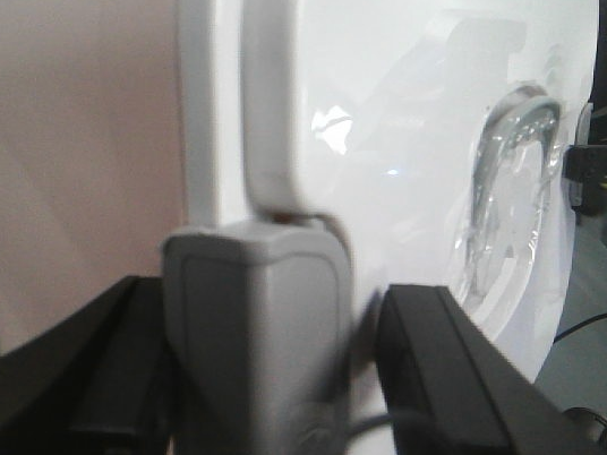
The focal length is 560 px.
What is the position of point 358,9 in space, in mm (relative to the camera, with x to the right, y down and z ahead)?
(10, -40, 102)

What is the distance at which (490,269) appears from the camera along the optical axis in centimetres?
20.6

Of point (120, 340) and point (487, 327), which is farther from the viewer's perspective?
point (487, 327)

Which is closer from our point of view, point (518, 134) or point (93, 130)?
point (93, 130)

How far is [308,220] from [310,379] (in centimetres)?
2.7

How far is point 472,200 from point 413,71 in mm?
61

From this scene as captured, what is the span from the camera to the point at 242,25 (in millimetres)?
89

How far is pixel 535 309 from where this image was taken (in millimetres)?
290

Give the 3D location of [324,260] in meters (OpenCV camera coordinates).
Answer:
(0.004, 0.006, 0.096)

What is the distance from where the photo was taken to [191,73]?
0.292 feet

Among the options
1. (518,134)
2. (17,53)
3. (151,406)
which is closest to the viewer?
(151,406)

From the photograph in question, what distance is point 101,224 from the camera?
112 millimetres

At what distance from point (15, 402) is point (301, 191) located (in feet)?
0.172

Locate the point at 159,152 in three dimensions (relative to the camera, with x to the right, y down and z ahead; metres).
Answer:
(-0.025, -0.013, 0.096)

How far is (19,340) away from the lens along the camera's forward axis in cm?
14.6

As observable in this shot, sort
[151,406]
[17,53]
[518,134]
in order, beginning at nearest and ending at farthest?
[151,406], [17,53], [518,134]

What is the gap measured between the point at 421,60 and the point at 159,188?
6.6cm

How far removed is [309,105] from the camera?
0.311 ft

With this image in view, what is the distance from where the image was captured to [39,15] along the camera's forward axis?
4.20 inches

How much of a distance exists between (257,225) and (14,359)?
41 mm

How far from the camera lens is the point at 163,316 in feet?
0.311

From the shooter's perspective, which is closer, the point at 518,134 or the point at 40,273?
the point at 40,273
